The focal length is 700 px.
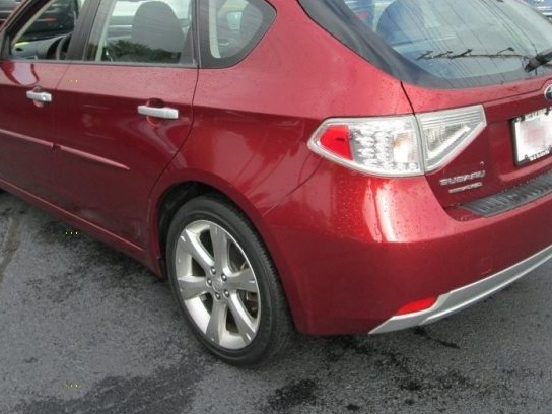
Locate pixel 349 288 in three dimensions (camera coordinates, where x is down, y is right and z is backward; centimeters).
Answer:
(28, 25, -241)

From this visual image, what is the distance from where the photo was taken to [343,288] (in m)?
2.42

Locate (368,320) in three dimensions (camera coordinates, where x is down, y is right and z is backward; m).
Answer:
(0.39, 0.32, -2.46)

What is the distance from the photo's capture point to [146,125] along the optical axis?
2935mm

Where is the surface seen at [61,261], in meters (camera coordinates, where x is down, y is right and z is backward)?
(0.31, -1.22, -3.99)

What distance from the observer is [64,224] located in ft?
14.9

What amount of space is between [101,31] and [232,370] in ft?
5.59

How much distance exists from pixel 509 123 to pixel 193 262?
1401mm

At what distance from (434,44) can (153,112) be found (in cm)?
114

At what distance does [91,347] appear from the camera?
3.10 m

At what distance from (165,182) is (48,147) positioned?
1.09 metres

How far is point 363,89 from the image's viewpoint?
2.31 metres

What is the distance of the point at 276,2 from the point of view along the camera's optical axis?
101 inches

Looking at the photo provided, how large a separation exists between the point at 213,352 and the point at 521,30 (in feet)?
6.17

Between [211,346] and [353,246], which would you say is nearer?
[353,246]

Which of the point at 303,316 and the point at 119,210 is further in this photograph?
the point at 119,210

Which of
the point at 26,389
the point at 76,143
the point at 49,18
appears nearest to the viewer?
the point at 26,389

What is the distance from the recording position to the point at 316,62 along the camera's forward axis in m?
2.41

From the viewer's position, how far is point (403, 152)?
2.31 m

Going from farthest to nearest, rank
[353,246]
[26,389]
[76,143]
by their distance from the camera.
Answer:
[76,143] → [26,389] → [353,246]

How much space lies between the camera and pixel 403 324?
8.10 feet

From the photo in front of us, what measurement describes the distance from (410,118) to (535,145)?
72 cm

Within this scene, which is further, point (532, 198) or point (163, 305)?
point (163, 305)
